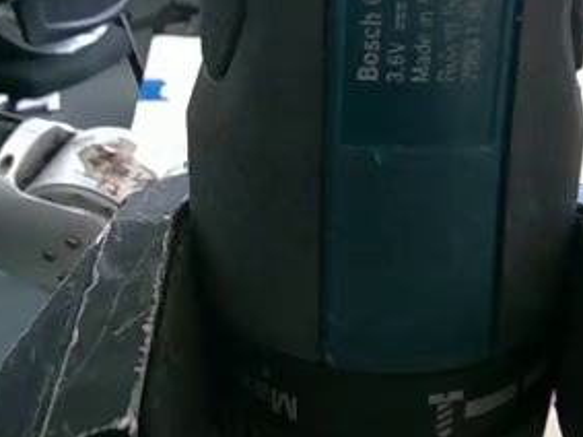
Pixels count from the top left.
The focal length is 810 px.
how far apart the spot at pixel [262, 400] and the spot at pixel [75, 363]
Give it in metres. approx. 0.022 m
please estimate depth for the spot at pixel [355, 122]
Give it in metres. approx. 0.065 m
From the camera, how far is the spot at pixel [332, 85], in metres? approx. 0.064 m
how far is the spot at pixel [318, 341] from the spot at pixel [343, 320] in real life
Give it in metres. approx. 0.003 m
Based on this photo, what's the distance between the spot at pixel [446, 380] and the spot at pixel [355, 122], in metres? approx. 0.026 m
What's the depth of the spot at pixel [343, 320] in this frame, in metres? approx. 0.073 m
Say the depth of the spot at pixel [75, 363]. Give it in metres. approx. 0.065 m
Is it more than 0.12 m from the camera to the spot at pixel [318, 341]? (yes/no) no
